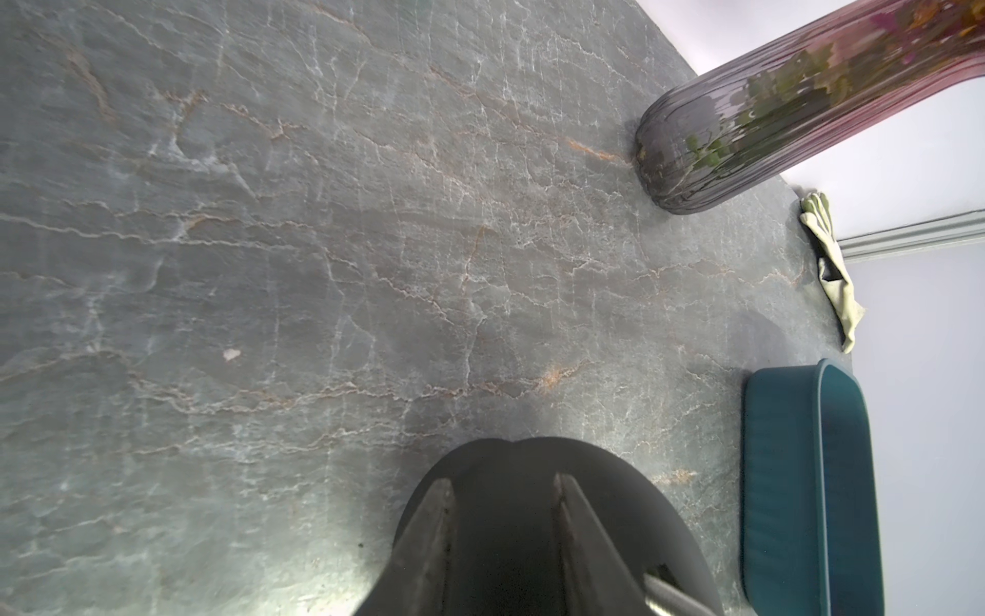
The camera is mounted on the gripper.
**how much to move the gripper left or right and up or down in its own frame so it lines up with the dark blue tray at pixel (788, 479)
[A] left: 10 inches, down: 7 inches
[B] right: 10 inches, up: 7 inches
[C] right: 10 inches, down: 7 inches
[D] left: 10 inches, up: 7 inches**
C

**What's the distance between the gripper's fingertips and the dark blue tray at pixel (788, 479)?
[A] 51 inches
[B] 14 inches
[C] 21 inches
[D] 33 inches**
B

